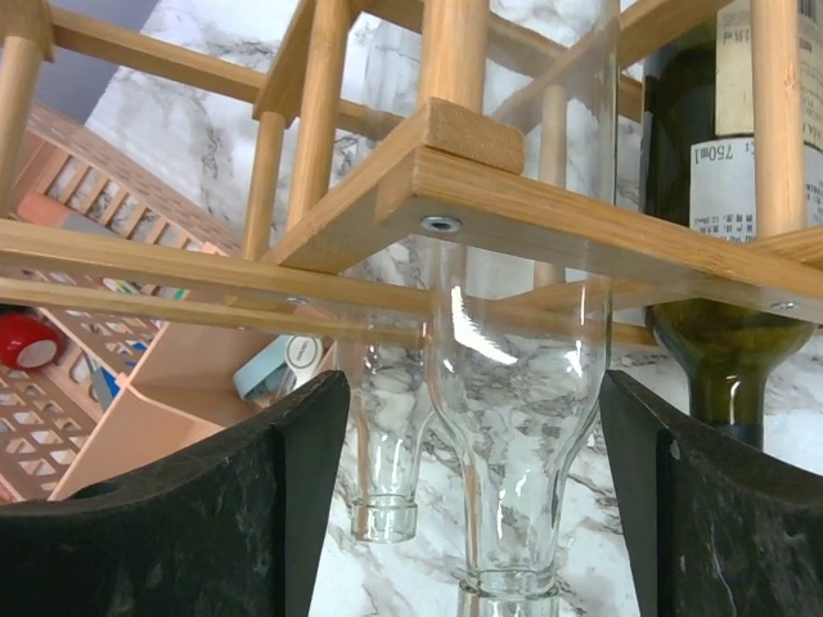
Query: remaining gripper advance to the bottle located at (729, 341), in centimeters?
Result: 4.6 centimeters.
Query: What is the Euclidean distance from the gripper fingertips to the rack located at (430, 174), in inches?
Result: 2.9 inches.
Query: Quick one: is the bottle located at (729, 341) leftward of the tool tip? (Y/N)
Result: N.
